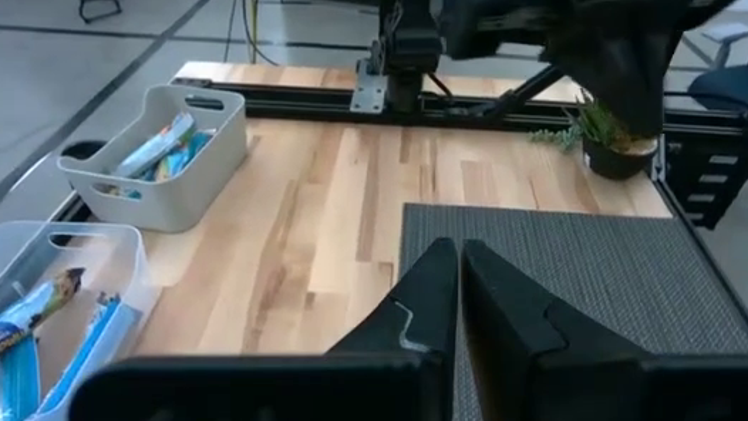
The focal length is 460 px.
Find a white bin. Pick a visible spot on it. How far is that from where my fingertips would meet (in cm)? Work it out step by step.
Where the fingertips would meet: pixel (459, 258), depth ≈ 11.0 cm
White bin: pixel (167, 209), depth ≈ 50.0 cm
Forward = object depth − fingertip depth = 50.0 − 11.0 = 39.0 cm
Right of the fingertips ≈ -28.2 cm
Down from the fingertips ≈ 1.6 cm
Total distance = √(forward² + right² + down²) = √(39.0² + (-28.2)² + 1.6²) = 48.2 cm
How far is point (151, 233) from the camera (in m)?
0.521
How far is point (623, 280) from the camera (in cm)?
50.9
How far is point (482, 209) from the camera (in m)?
0.587
